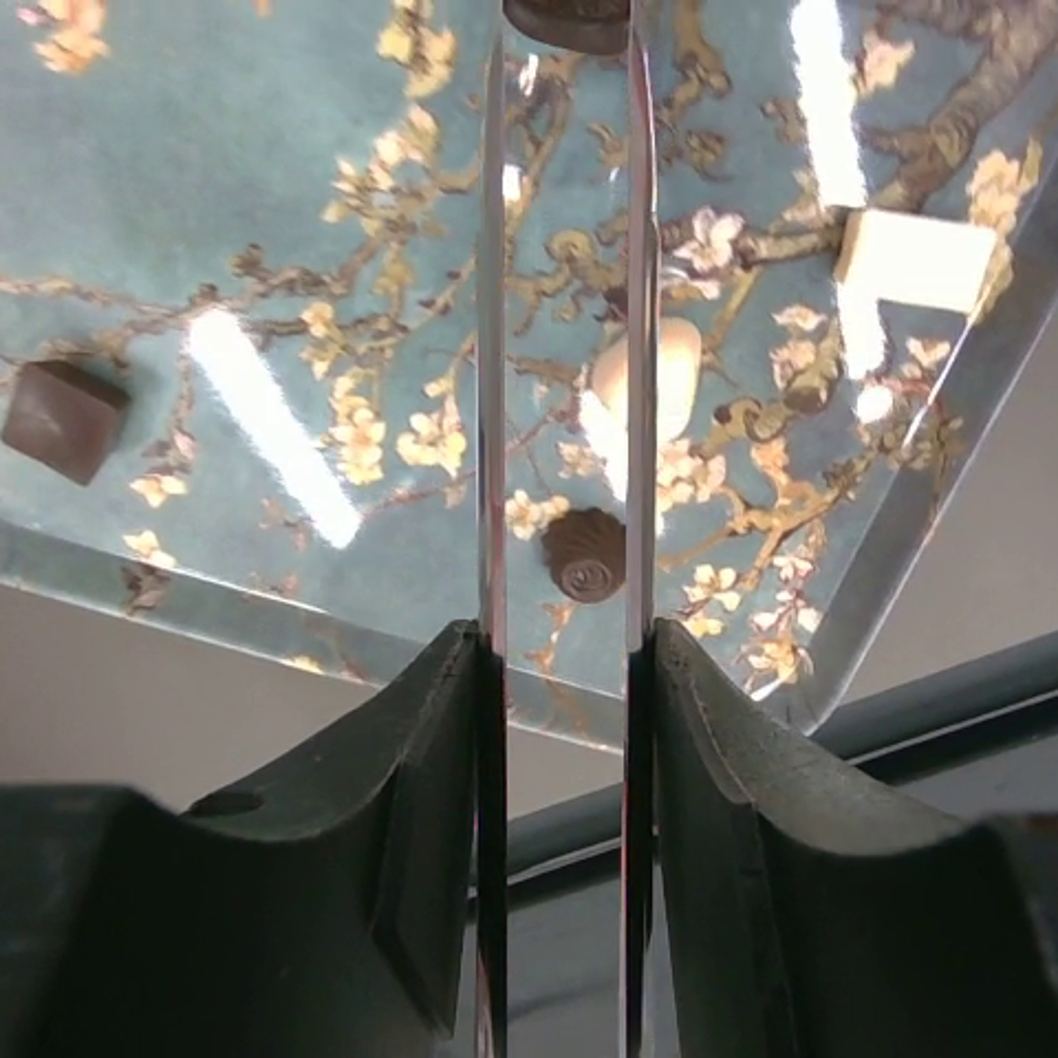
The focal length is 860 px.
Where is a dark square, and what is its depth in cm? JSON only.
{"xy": [62, 419], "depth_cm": 23.5}
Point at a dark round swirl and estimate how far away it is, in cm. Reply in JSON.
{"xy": [587, 552], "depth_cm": 26.1}
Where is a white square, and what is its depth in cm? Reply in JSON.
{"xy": [920, 258], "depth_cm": 22.0}
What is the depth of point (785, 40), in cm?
21.3
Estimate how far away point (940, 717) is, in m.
0.31
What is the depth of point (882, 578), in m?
0.27
